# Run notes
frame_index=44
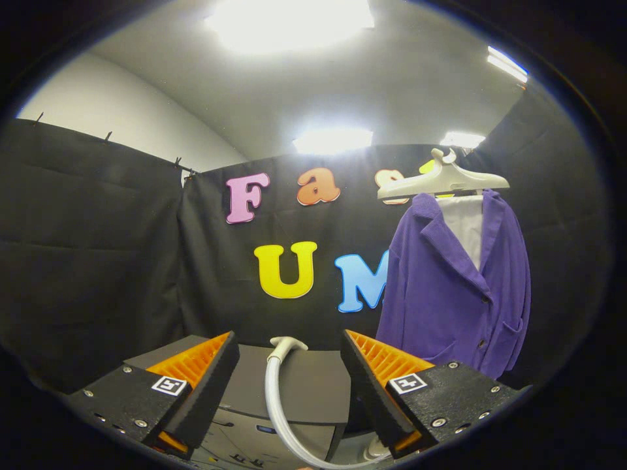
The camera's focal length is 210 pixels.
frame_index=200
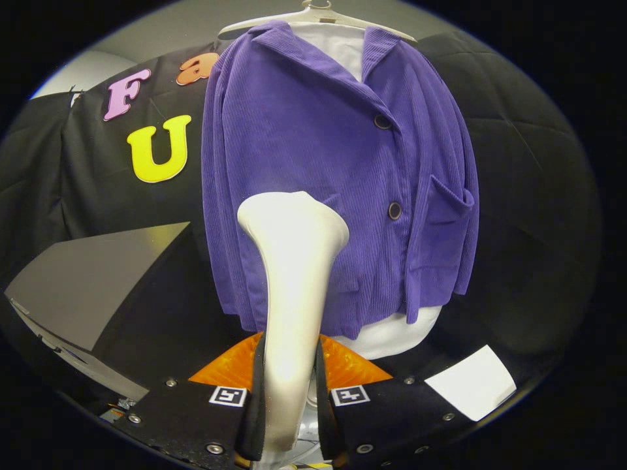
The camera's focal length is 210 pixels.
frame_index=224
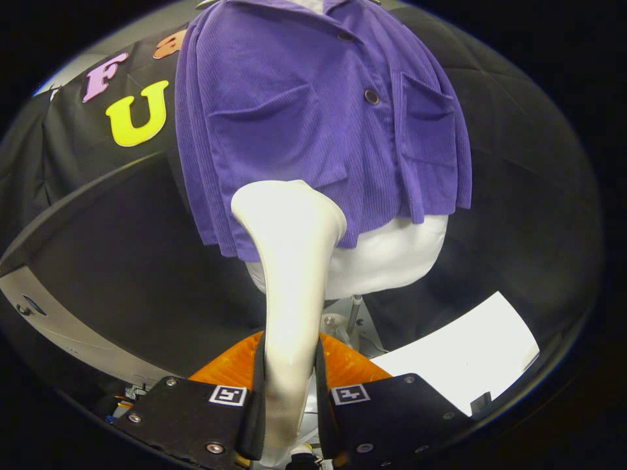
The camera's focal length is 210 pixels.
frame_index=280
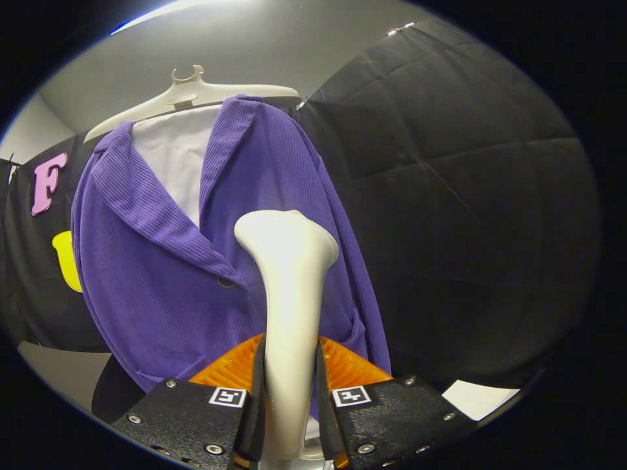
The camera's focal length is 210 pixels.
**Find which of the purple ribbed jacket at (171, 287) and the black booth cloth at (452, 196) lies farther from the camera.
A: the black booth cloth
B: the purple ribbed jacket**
A

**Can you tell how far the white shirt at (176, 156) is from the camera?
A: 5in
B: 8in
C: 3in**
B

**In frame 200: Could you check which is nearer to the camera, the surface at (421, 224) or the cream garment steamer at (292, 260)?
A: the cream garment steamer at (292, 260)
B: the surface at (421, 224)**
A

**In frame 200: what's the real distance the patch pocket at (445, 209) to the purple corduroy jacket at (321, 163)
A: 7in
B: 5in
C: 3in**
A

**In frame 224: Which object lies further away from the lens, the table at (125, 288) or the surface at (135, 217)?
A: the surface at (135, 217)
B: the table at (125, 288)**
A

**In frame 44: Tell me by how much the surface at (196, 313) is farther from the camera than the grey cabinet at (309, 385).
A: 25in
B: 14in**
A

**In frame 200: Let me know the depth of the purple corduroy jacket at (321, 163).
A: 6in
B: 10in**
B

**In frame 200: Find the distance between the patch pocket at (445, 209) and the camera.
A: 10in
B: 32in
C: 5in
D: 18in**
A

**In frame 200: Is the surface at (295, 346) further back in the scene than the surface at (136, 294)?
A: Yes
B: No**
B

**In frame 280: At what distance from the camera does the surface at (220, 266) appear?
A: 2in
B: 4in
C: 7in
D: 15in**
C

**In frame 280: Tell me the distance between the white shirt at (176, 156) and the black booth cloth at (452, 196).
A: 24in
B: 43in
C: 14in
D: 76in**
A

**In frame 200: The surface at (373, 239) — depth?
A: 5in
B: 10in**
B

